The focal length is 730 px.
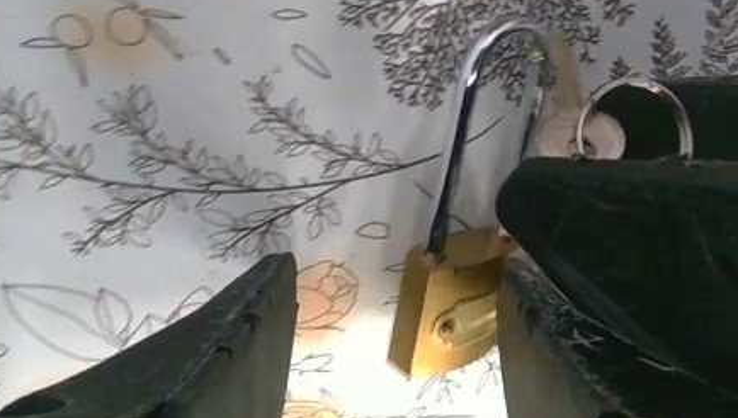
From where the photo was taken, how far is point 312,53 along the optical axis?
0.14 meters

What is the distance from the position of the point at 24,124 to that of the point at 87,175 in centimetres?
1.4

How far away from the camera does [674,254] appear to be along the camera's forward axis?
9.9 cm

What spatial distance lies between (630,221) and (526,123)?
0.179 ft

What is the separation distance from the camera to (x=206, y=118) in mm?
138

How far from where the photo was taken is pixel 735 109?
0.431 ft

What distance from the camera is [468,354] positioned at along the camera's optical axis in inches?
6.19

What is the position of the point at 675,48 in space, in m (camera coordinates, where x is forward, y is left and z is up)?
(0.153, -0.066, 0.035)

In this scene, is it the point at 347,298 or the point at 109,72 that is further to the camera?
the point at 347,298

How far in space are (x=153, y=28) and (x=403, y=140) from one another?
0.171ft

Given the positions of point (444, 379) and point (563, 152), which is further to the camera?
point (444, 379)

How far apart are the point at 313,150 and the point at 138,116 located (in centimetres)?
3.3

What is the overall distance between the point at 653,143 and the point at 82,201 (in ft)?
0.36

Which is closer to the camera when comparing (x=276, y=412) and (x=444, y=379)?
(x=276, y=412)

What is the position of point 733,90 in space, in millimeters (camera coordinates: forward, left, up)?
(130, -67, 22)

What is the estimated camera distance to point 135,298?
0.492 ft

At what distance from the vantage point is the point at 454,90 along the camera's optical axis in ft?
0.48

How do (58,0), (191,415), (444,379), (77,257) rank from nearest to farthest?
(191,415), (58,0), (77,257), (444,379)

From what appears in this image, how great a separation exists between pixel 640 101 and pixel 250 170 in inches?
3.06

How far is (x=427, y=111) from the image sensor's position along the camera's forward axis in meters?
0.15

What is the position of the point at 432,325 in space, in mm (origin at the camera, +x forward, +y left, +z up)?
(150, -13, -24)

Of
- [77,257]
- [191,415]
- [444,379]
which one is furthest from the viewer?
[444,379]

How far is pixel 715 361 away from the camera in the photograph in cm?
10.1
